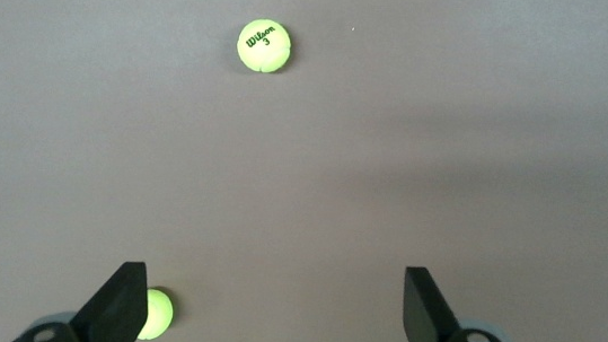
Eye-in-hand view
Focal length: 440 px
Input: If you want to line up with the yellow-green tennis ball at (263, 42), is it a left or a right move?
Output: left
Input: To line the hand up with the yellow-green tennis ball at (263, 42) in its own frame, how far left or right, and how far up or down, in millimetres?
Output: left: 41 millimetres / up: 132 millimetres
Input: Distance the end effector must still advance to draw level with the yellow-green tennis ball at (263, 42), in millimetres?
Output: 398 millimetres
